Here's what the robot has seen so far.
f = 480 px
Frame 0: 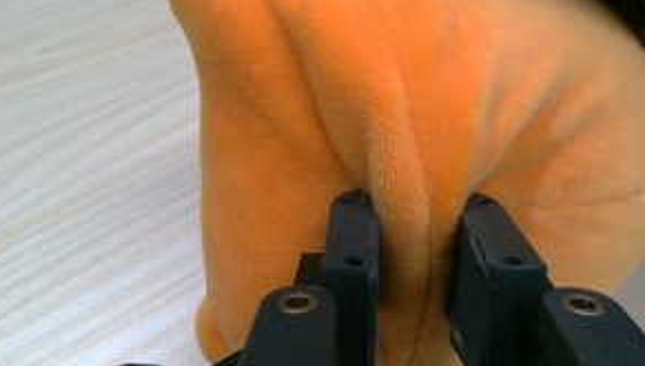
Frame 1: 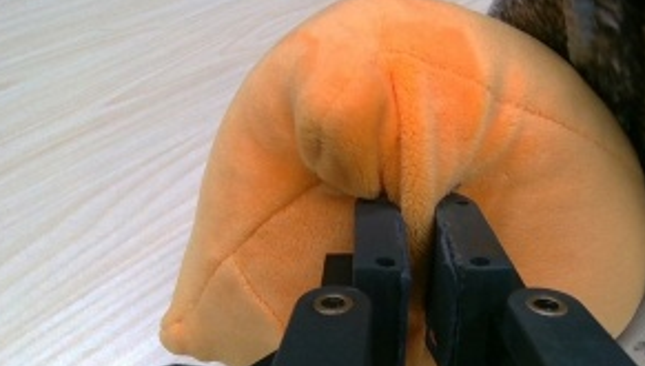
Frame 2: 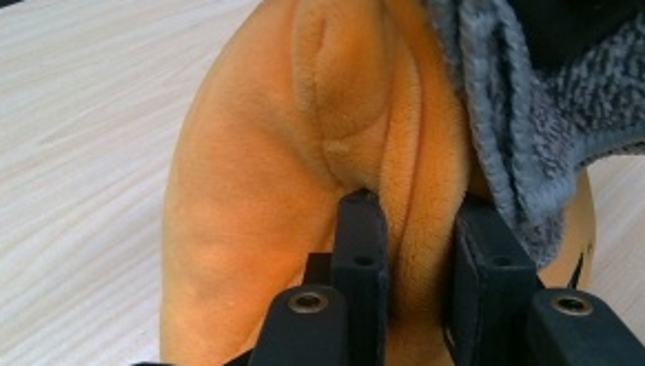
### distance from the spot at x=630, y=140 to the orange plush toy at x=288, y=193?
72 millimetres

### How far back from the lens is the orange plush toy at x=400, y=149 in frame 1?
94 millimetres

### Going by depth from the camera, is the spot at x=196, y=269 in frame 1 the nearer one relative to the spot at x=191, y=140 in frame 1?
yes

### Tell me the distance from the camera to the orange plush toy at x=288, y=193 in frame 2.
101 millimetres

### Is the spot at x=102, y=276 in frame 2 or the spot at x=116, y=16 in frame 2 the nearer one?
the spot at x=102, y=276 in frame 2

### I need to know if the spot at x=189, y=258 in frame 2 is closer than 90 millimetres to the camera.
no

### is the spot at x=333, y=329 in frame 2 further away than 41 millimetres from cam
yes

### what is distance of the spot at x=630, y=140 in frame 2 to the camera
94 millimetres

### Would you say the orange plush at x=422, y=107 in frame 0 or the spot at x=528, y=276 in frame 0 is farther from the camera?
the orange plush at x=422, y=107 in frame 0

